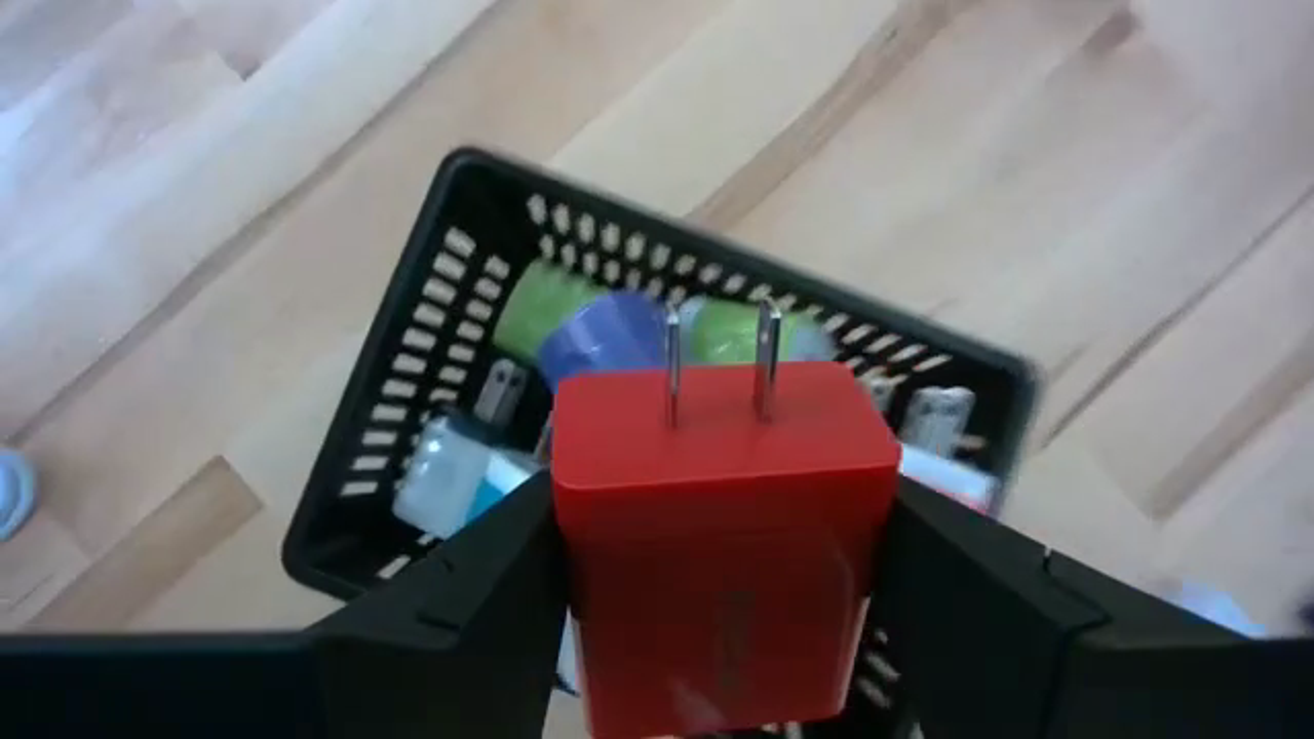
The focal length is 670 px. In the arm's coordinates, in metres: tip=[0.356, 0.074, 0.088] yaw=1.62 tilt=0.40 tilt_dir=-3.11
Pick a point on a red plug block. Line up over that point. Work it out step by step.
Red plug block: pixel (707, 512)
Spot straight below the gripper: (724, 492)
Gap right in the image ≈ -0.004 m
Gap up in the image ≈ 0.001 m
Image right, in the arm's axes = (cos(yaw), sin(yaw)) = (cos(1.62), sin(1.62)) = (-0.049, 0.999)
Image up, in the arm's axes = (-sin(yaw), cos(yaw)) = (-0.999, -0.049)
Move = gap right · image right + gap up · image up = -0.004 · (-0.049, 0.999) + 0.001 · (-0.999, -0.049) = (-0.001, -0.004) m
Target = tip + move = (0.356, 0.074) + (-0.001, -0.004) = (0.355, 0.070) m
Length of the move = √((-0.001)² + (-0.004)²) = 0.004 m
Already lined up (within 0.02 m)? 0.004 < 0.02, so yes
